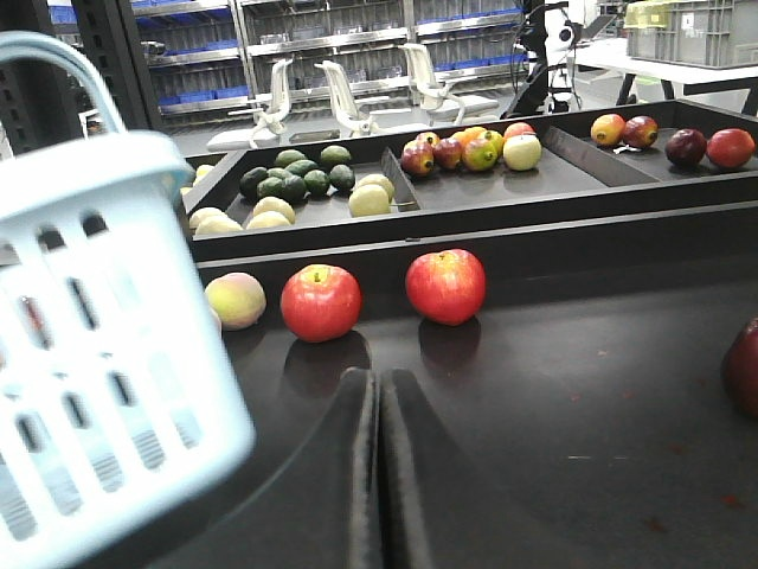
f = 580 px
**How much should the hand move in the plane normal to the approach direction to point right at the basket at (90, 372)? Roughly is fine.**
13 centimeters left / 7 centimeters down

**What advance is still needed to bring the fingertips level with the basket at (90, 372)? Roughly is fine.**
14 centimeters

